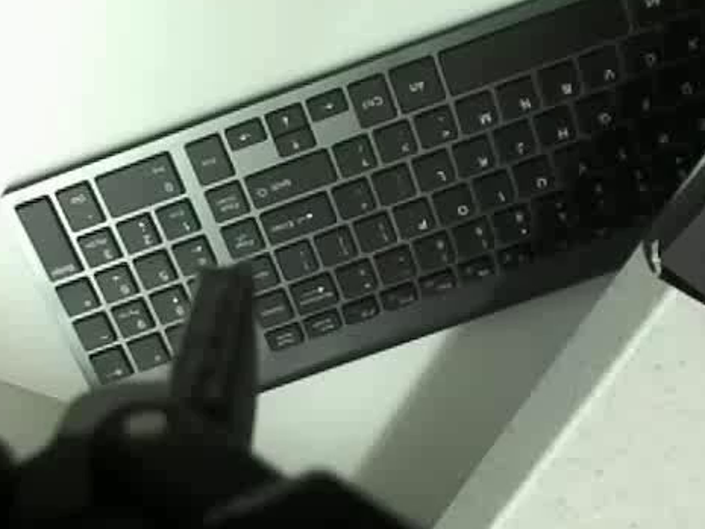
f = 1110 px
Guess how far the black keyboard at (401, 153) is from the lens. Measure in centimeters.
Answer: about 48.9 cm
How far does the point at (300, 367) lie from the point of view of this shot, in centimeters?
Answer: about 53.2 cm
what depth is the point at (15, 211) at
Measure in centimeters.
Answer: about 48.3 cm
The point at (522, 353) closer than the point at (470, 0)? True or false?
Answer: false
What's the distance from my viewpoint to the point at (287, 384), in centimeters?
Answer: about 53.7 cm
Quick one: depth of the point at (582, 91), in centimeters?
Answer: about 48.5 cm
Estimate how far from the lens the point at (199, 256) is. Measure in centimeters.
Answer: about 50.0 cm
